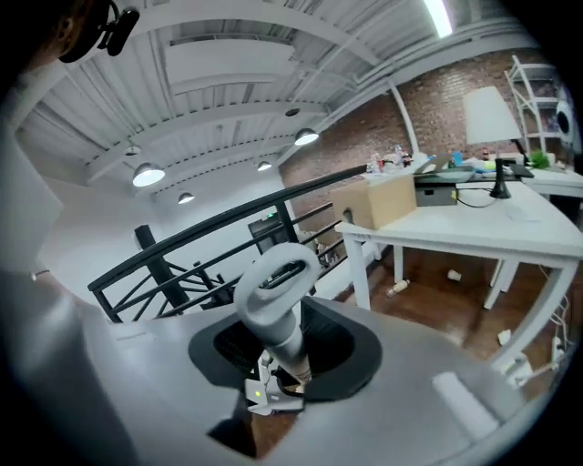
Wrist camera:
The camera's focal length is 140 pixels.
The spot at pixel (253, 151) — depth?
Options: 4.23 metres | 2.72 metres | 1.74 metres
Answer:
4.23 metres
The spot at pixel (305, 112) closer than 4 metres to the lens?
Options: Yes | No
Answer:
Yes
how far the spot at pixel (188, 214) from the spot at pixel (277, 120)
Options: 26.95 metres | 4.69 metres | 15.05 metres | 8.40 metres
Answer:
4.69 metres
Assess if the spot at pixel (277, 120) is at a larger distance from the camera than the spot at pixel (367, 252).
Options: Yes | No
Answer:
Yes
